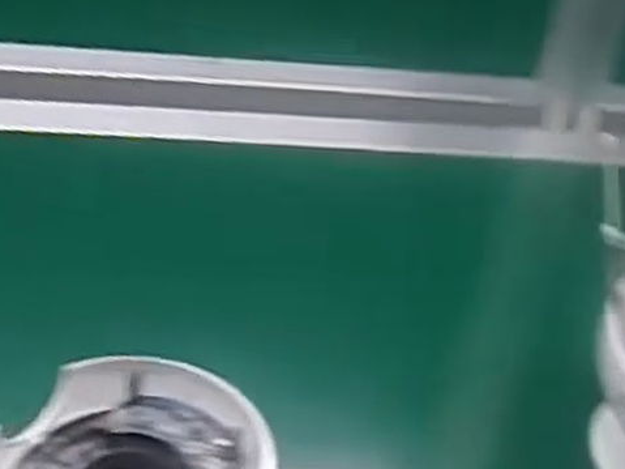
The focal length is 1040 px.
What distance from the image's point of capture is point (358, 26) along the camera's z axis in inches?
50.31

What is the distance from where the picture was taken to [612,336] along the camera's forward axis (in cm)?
48.4

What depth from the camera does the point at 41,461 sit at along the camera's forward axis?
0.462 m

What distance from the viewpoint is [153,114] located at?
1.060m

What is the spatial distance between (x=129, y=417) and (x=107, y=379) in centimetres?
2.0

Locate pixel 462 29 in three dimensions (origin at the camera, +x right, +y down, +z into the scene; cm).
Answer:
(18.2, -24.8, 124.4)

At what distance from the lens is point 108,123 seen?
1.043m

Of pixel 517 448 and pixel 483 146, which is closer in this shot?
pixel 483 146

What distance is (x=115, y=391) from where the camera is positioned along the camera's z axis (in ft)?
1.576

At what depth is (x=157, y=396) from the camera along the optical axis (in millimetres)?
483

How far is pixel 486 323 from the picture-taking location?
3.208ft

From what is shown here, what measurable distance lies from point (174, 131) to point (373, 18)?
0.348 meters

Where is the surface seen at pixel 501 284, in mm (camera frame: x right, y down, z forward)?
(178, 46, 968)

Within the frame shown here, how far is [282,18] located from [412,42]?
16.4 cm

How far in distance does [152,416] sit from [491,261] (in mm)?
549

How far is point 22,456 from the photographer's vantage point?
46.5 centimetres

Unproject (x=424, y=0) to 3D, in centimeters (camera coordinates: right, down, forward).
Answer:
(13.6, -28.2, 124.1)

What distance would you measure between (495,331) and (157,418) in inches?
21.83
